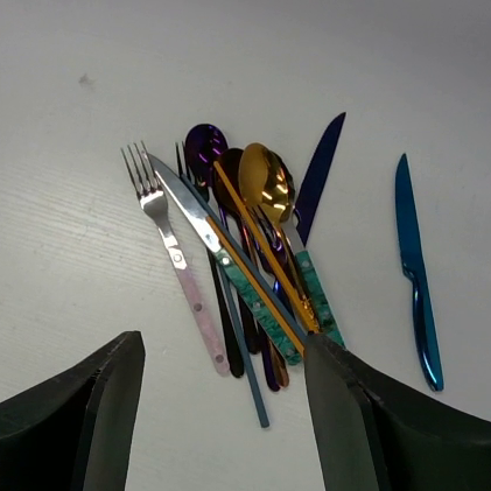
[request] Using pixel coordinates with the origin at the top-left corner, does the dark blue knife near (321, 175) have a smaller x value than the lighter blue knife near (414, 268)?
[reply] yes
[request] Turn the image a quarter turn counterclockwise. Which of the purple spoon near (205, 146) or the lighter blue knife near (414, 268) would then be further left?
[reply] the purple spoon
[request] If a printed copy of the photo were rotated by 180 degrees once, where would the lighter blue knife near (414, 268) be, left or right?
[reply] left
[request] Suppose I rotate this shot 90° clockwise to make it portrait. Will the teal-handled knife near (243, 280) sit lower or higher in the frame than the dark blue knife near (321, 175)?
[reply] higher
